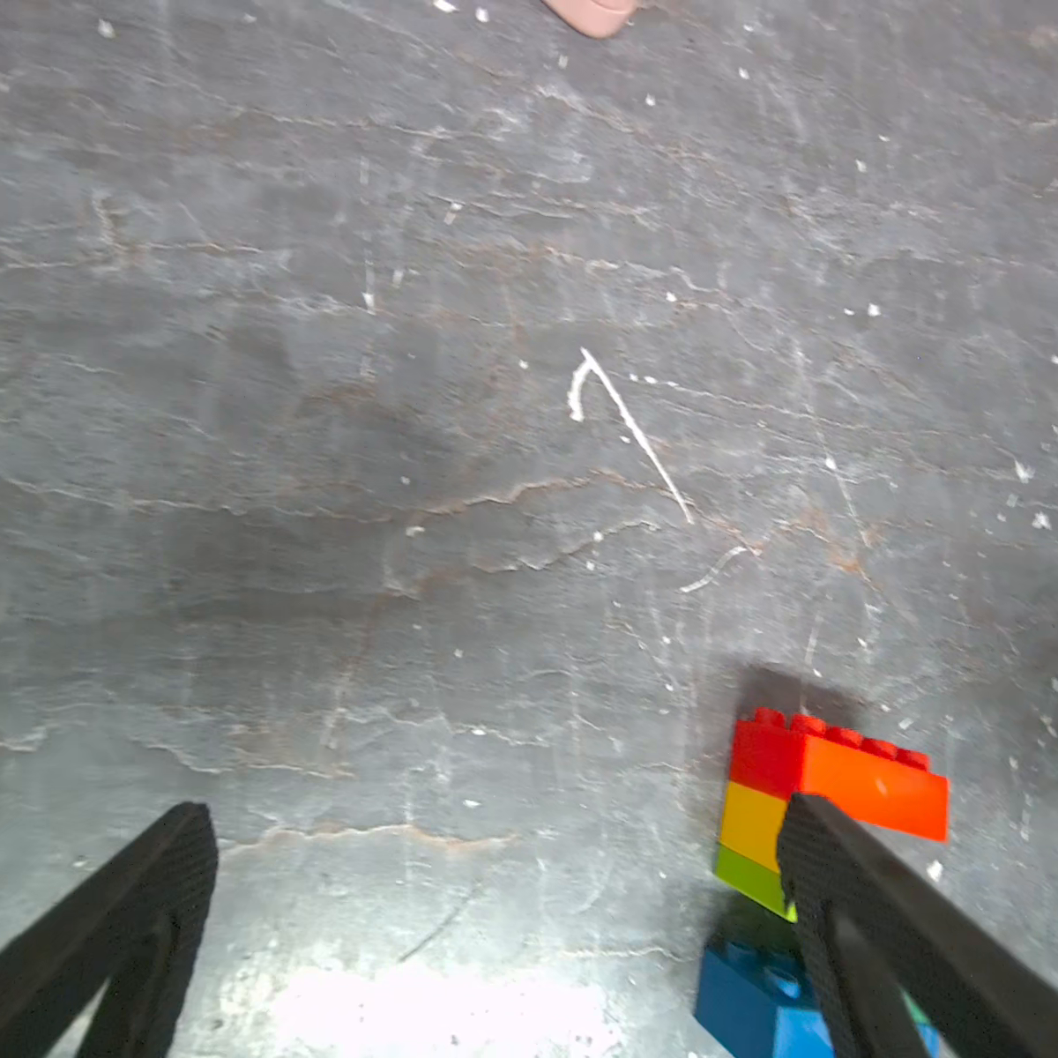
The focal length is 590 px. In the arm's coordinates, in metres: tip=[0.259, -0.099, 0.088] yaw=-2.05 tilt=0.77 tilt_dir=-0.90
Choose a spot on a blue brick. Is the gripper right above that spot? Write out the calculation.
Blue brick: at (757, 1008)
Spot straight below the gripper: (396, 758)
Error right in the picture ≈ 0.102 m
Error up in the picture ≈ -0.066 m
Picture right, in the arm's axes = (cos(yaw), sin(yaw)) = (cos(-2.05), sin(-2.05)) = (-0.461, -0.887)
Picture up, in the arm's axes = (-sin(yaw), cos(yaw)) = (0.887, -0.461)
Move = error right × picture right + error up × picture up = 0.102 × (-0.461, -0.887) + (-0.066) × (0.887, -0.461) = (-0.106, -0.060) m
New position = tip + move = (0.259, -0.099) + (-0.106, -0.060) = (0.153, -0.159) m
Length of the move = √((-0.106)² + (-0.060)²) = 0.122 m
Lined up (within 0.02 m)? 0.122 ≥ 0.02, so no
